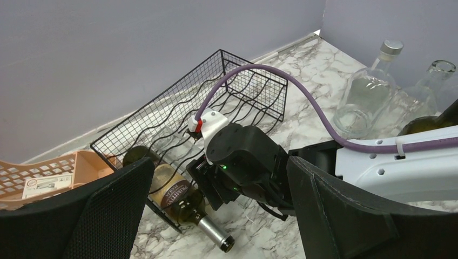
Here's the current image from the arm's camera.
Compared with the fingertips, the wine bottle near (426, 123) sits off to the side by 29 cm to the right.
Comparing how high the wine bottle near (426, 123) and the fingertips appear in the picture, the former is higher.
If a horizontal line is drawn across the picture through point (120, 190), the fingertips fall above it.
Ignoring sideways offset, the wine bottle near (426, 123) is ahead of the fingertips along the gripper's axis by 14 cm.
